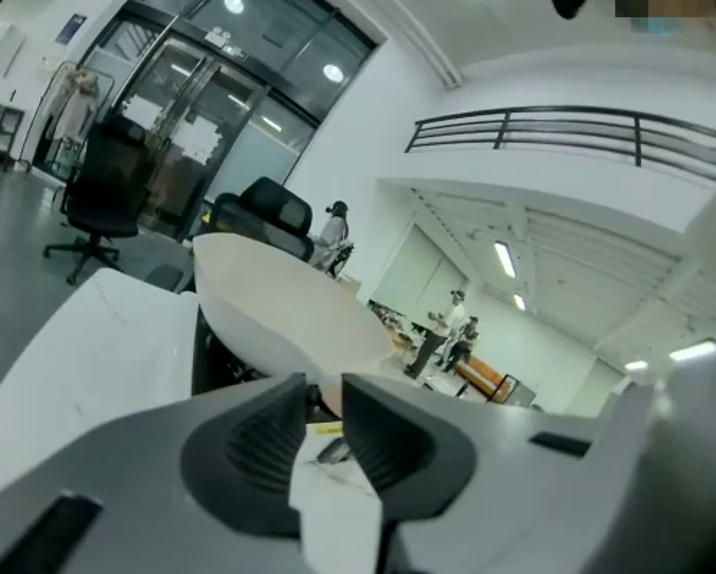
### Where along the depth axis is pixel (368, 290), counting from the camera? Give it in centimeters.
I'd estimate 399.6 centimeters.

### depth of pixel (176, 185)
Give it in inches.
Somewhere near 77.8 inches.

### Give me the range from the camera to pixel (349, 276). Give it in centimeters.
Close to 364.6 centimeters.

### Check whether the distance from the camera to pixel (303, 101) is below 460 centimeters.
Yes.

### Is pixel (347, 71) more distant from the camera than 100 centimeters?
Yes.

